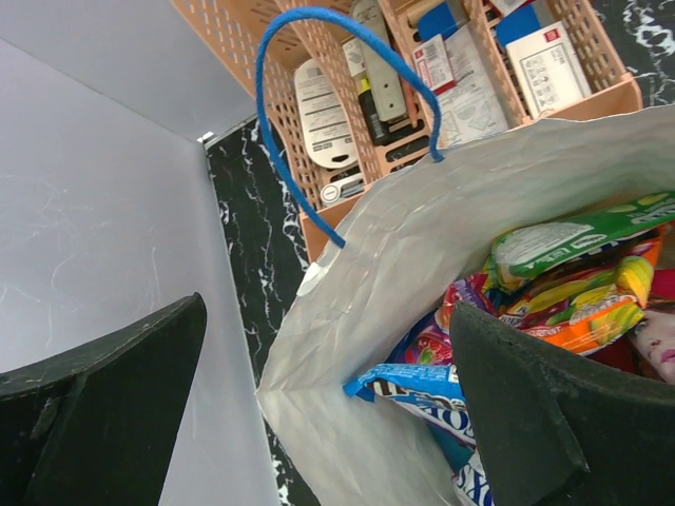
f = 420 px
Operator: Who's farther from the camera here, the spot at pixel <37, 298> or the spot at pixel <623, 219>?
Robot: The spot at pixel <37, 298>
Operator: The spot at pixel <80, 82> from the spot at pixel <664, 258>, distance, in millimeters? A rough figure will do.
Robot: 652 mm
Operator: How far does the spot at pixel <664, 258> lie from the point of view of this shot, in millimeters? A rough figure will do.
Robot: 324 mm
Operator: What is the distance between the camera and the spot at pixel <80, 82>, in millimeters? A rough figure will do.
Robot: 517 mm
